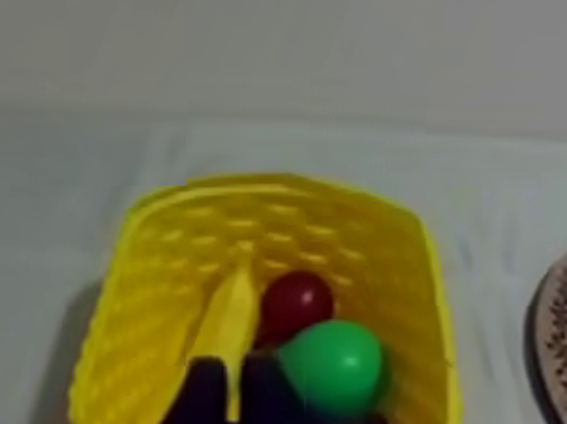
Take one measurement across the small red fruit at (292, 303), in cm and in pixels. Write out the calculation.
Real size ≈ 5.0 cm
Edges: (259, 321), (327, 285)
Apparent size = √((327 − 259)² + (321 − 285)²) = 77 px
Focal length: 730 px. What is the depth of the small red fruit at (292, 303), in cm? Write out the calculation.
Distance from the camera = focal length × real size / apparent size = 730 × 5.0 / 77 = 47.4 cm
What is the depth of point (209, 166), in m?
0.64
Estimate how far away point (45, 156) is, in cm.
65.6
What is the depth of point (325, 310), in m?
0.45
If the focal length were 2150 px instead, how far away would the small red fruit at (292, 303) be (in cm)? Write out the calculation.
Distance from the camera = focal length × real size / apparent size = 2150 × 5.0 / 77 = 139.6 cm
